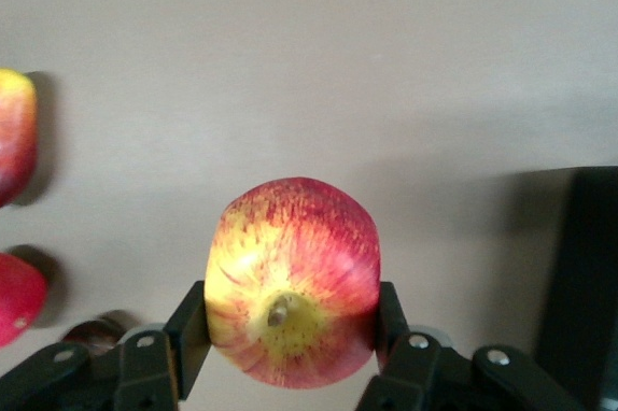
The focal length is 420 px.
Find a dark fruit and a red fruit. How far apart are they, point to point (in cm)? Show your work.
Dark fruit: pixel (93, 334), depth: about 33.8 cm
Red fruit: pixel (2, 300), depth: about 32.1 cm
Offset in the image plane: about 7.0 cm
Depth offset = 33.8 - 32.1 = 1.7 cm
Straight-line distance = sqrt(offset in the image plane^2 + depth offset^2) = sqrt(7.0^2 + 1.7^2) = 7.2 cm
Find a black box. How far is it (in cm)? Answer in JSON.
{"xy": [605, 271], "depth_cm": 29.0}
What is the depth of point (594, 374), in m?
0.284
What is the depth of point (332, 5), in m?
0.356
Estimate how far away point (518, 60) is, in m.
0.353
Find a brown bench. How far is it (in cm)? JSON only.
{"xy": [326, 45], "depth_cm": 35.8}
